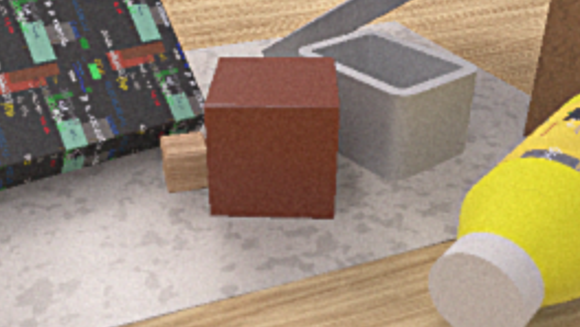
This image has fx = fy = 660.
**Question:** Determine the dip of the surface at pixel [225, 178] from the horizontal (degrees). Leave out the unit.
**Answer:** 90

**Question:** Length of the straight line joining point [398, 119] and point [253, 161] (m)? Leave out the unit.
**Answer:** 0.068

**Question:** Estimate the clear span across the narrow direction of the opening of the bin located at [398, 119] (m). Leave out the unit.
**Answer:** 0.042

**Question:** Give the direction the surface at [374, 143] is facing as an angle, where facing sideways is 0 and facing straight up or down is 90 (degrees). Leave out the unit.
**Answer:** 0

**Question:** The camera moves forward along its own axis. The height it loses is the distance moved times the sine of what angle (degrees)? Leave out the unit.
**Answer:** 30

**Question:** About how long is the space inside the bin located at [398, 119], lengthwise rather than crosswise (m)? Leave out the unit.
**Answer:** 0.061

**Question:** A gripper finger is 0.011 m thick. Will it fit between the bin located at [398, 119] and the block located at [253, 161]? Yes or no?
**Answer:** No.

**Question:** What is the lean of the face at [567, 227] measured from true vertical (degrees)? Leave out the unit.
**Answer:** 44

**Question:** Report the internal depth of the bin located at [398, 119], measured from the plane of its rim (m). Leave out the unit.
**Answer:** 0.036

